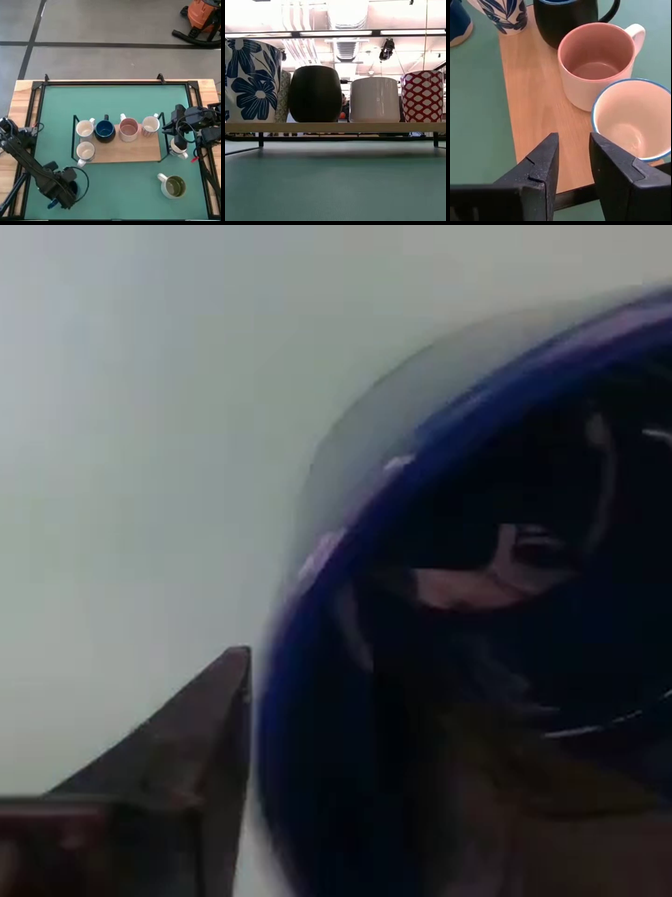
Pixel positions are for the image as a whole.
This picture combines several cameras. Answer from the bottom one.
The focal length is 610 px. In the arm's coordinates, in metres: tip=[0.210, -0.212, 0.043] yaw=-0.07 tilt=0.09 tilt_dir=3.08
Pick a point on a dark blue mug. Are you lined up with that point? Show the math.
Dark blue mug: pixel (553, 601)
Spot straight below the gripper: (315, 672)
Gap right in the image ≈ 0.058 m
Gap up in the image ≈ -0.004 m
Image right, in the arm's axes = (cos(yaw), sin(yaw)) = (cos(-0.07), sin(-0.07)) = (0.998, -0.070)
Image up, in the arm's axes = (-sin(yaw), cos(yaw)) = (0.070, 0.998)
Move = gap right × image right + gap up × image up = 0.058 × (0.998, -0.070) + (-0.004) × (0.070, 0.998) = (0.058, -0.008) m
Goal = tip + move = (0.210, -0.212) + (0.058, -0.008) = (0.268, -0.220) m
Distance to move = √(0.058² + (-0.008)²) = 0.059 m
Lined up (within 0.02 m)? 0.059 ≥ 0.02, so no
